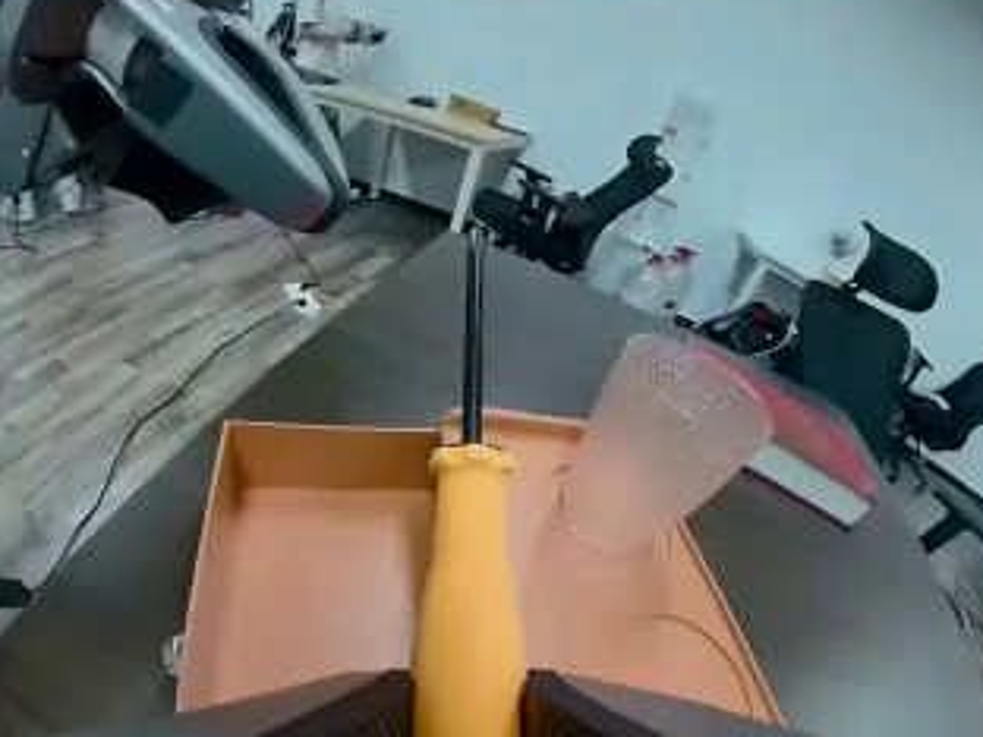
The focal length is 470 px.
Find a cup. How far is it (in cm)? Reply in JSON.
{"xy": [675, 423], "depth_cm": 18.1}
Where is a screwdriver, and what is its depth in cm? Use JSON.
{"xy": [471, 637], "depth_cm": 10.1}
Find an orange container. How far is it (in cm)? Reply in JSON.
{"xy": [319, 530], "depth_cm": 27.3}
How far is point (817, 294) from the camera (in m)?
0.98
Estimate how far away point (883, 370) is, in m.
1.06
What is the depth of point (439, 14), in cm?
226.0
